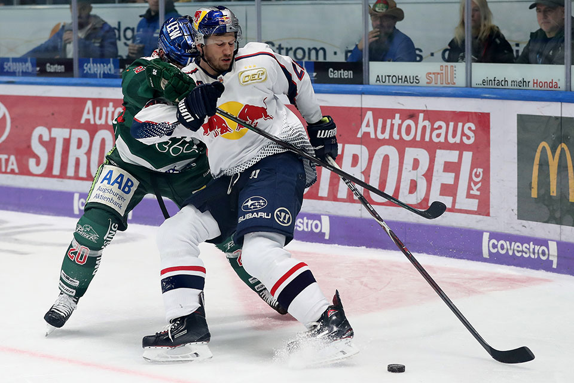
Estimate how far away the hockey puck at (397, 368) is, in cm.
659.8
